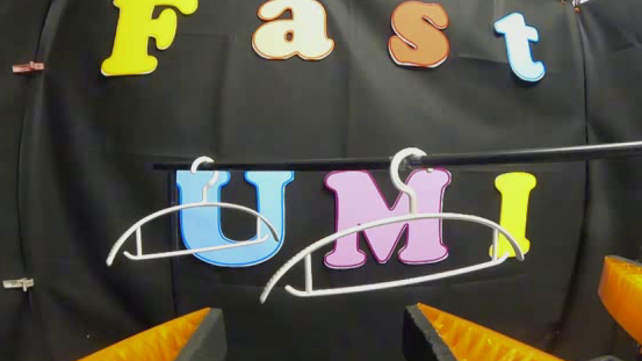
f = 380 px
[request] the depth at point (209, 122), in inches? Answer in JSON.
[reply] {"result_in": 38.5}
[request] Camera distance of point (298, 315), in inches? Answer in JSON.
[reply] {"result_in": 38.1}
[request] Estimate how far point (627, 118) lies from point (388, 127) in the physical scene. I need it in inches. Answer in JSON.
[reply] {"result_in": 33.9}
[request] Length of the straight line joining point (209, 122) and point (99, 101), in inches? Answer in JSON.
[reply] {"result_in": 13.9}
